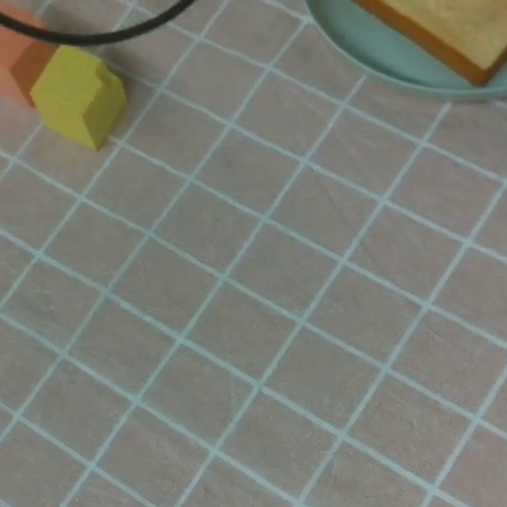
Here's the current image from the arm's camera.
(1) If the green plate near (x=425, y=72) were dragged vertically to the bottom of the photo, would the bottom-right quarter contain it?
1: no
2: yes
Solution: 2
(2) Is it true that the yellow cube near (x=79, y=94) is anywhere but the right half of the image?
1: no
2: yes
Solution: 2
